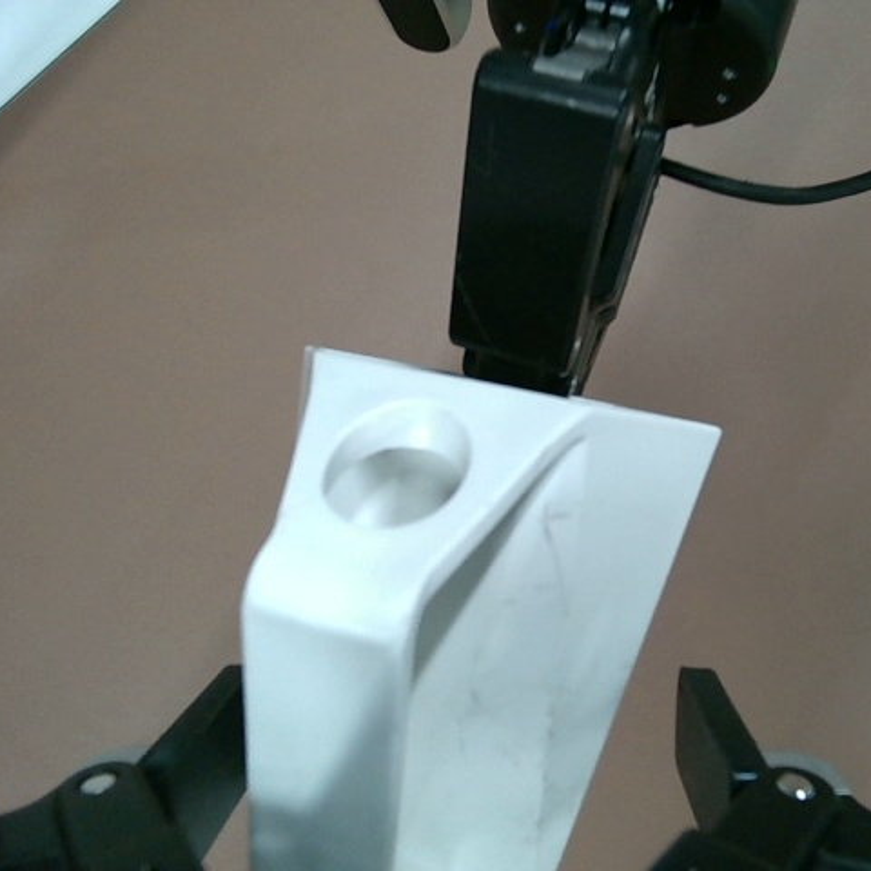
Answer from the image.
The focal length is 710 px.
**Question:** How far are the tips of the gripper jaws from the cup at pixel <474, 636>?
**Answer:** 30 mm

